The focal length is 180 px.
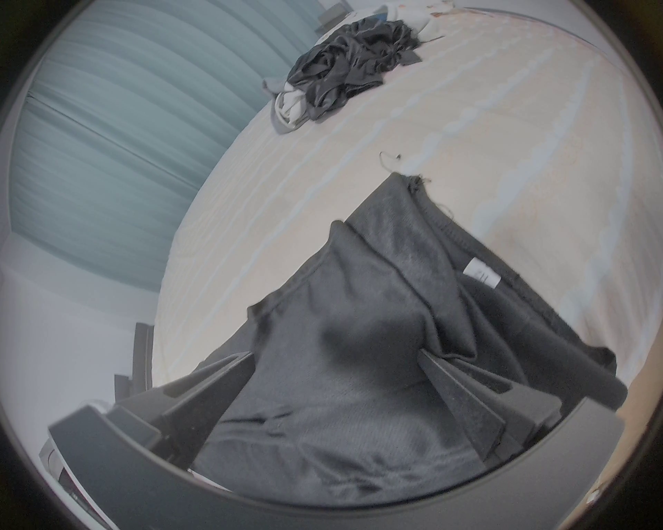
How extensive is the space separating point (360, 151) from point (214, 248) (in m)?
0.34

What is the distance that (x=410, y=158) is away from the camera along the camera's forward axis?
13.9 centimetres

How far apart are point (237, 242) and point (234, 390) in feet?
0.85

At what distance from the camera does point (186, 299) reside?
38.1cm

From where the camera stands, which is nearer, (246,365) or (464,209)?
(246,365)

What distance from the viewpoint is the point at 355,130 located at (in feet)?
0.65

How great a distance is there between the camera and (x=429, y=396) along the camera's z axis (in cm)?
7.6

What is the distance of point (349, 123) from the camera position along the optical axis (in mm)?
211

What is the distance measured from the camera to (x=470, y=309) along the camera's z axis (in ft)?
0.26

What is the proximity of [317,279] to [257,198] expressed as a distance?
0.727 ft

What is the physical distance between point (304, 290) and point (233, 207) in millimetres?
308

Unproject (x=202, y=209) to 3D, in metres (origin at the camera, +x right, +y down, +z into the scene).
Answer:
(-0.521, -0.227, 0.606)

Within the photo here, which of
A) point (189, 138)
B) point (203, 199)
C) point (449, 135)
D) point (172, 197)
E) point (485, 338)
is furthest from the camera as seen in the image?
point (172, 197)

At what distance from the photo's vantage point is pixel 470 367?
0.06 metres

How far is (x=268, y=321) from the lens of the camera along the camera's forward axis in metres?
0.17

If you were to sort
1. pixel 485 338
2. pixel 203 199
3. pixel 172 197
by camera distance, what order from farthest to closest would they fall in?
1. pixel 172 197
2. pixel 203 199
3. pixel 485 338

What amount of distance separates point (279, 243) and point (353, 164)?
0.12 m

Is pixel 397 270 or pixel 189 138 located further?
pixel 189 138

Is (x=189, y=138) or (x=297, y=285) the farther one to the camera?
(x=189, y=138)

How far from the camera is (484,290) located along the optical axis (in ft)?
0.26

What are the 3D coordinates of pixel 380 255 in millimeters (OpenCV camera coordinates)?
(35, -8, 127)

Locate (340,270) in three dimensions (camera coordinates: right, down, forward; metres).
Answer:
(0.008, 0.003, 0.142)

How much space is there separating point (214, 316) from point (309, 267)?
21.2cm
